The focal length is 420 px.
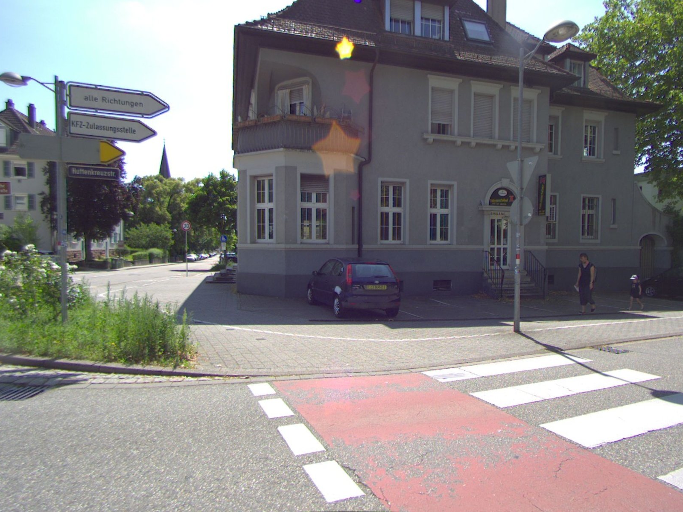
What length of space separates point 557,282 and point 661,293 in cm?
466

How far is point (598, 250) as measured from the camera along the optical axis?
20.0m

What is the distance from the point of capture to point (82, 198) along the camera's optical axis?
40399 millimetres

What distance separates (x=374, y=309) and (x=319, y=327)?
10.9ft

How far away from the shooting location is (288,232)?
13.7 m

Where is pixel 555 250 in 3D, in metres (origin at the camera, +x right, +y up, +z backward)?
(9.96, 0.24, -19.30)

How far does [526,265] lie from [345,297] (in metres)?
10.3

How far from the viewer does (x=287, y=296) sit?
13263 millimetres

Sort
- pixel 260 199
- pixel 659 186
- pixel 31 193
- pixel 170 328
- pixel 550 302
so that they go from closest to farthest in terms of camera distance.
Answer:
pixel 170 328 → pixel 550 302 → pixel 260 199 → pixel 659 186 → pixel 31 193

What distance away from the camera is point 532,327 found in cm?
896

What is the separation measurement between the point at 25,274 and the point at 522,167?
33.6ft

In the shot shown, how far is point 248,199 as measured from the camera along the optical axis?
14496 millimetres

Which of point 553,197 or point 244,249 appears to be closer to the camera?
point 244,249

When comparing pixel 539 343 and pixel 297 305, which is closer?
pixel 539 343

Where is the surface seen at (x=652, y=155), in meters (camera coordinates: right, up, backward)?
(16.52, 5.16, -21.90)

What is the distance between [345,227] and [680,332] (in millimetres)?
9404

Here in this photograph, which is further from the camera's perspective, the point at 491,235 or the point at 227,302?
the point at 491,235

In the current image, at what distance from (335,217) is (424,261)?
158 inches

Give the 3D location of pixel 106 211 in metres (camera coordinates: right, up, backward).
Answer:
(-22.87, 4.18, -41.67)

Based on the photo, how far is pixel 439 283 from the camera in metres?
16.2

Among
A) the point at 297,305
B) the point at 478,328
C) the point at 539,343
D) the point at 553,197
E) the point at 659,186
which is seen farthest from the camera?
the point at 659,186

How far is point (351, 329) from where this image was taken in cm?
848

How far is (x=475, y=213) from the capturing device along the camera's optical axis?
53.7 feet
